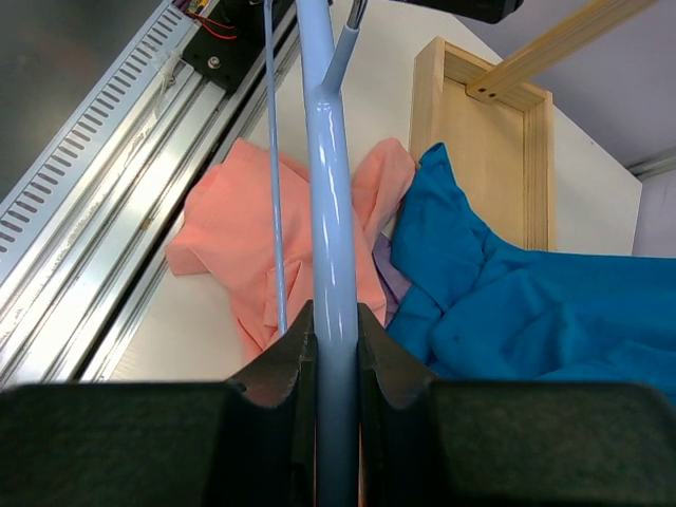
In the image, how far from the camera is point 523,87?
0.655 metres

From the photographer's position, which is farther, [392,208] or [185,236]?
[392,208]

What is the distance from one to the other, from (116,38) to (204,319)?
0.322 meters

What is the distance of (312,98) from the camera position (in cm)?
12.3

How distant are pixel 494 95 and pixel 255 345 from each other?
53.2 centimetres

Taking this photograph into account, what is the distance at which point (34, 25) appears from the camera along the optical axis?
16.36 inches

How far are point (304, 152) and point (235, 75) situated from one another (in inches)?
4.77

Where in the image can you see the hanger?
(279, 211)

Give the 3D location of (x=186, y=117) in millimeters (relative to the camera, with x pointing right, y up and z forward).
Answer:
(-177, 159, 466)

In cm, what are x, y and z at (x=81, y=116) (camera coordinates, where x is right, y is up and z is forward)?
(-26.7, 14.5, 42.0)

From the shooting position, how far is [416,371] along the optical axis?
0.280 feet

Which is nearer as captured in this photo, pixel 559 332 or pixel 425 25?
pixel 559 332

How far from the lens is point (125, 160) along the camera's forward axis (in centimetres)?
43.1

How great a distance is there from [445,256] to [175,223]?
31.3 cm

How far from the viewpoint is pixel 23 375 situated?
366 mm

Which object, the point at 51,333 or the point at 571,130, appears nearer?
the point at 51,333

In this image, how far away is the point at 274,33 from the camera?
530 mm

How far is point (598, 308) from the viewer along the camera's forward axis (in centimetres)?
39.9
